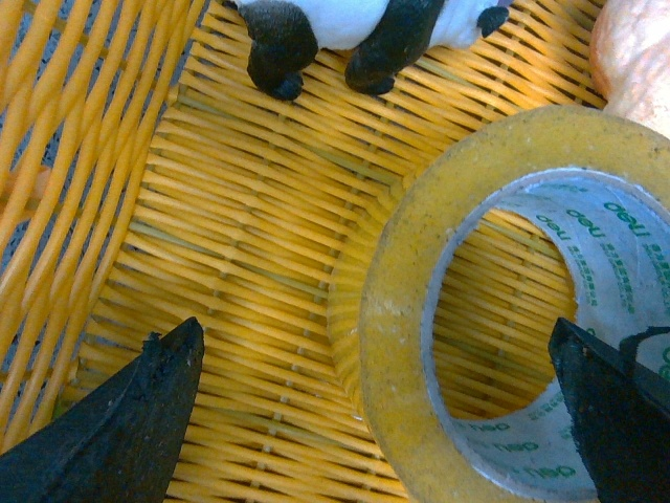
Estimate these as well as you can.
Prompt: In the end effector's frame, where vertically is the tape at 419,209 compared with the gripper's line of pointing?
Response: Up: 29mm

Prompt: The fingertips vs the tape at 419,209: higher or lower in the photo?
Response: Lower

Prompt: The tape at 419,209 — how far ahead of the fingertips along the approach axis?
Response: 8mm

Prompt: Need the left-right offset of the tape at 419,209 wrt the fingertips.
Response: Right: 9mm

